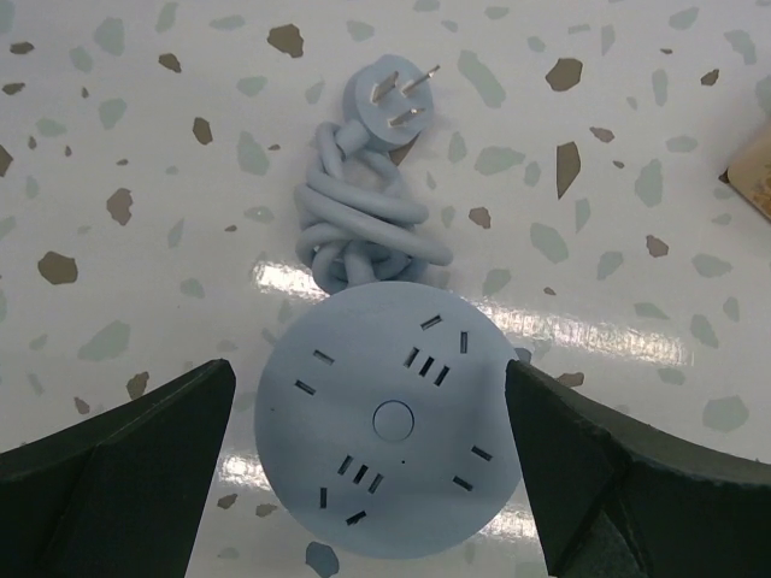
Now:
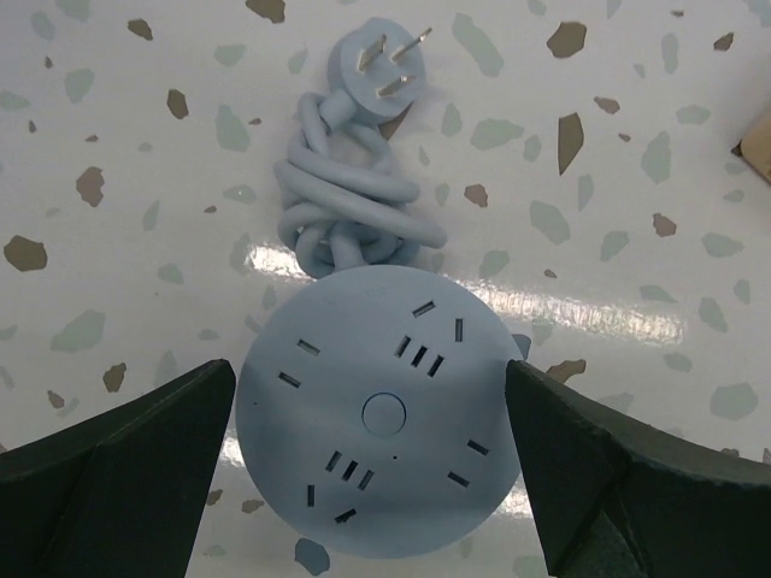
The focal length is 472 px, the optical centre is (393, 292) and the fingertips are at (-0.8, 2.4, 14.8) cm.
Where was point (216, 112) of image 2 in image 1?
[238, 138]
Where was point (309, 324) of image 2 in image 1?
[323, 336]
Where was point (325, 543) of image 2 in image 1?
[336, 544]
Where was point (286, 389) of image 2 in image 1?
[301, 396]
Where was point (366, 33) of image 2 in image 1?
[379, 68]
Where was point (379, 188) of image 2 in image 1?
[391, 210]
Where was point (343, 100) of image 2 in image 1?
[358, 129]
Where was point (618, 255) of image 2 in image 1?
[614, 274]
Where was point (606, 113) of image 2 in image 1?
[601, 142]
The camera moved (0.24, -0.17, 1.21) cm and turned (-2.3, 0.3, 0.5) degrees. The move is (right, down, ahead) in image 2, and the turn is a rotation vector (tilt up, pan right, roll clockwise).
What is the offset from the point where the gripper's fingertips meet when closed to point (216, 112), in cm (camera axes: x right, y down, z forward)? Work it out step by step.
Match in image 1: (238, 138)
Lens distortion: small
With the camera's turn undone = (238, 138) rotated by (2.3, -0.3, -0.5) degrees = (232, 118)
Shift in x = 232 - 216 = 16 px
Pixels from centre = 232 - 393 = -161 px
Depth = (focal length * move right - pixels from centre * move ahead) / shift = (472 * 0.24 - (-161) * 1.21) / 16 = (113.28 - (-194.81)) / 16 = 308.09 / 16 = 19.3 cm
Right of the camera = (x - centre x) * depth / focal length = (216 - 393) * 19.3 / 472 = -7.2 cm
Down from the camera = (y - centre y) * depth / focal length = (112 - 292) * 19.3 / 472 = -7.4 cm
Offset = (right, down, depth) - fingertips = (-7.2, -7.4, 19.3) - (-0.8, 2.4, 14.8) = (-6.4, -9.8, 4.5) cm
Between the fingers? no
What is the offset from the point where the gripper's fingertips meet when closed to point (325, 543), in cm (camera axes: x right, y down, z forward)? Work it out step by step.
Match in image 1: (336, 544)
Lens distortion: small
With the camera's turn undone = (336, 544) rotated by (2.3, -0.3, -0.5) degrees = (337, 521)
Shift in y = 521 - 543 = -22 px
Pixels from centre = 521 - 292 = 229 px
Depth = (focal length * move down - pixels from centre * move ahead) / shift = (472 * (-0.17) - 229 * 1.21) / (-22) = (-80.24 - 277.09) / (-22) = -357.33 / (-22) = 16.2 cm
Right of the camera = (x - centre x) * depth / focal length = (325 - 393) * 16.2 / 472 = -2.3 cm
Down from the camera = (y - centre y) * depth / focal length = (543 - 292) * 16.2 / 472 = 8.6 cm
Offset = (right, down, depth) - fingertips = (-2.3, 8.6, 16.2) - (-0.8, 2.4, 14.8) = (-1.5, 6.2, 1.4) cm
Between the fingers? no
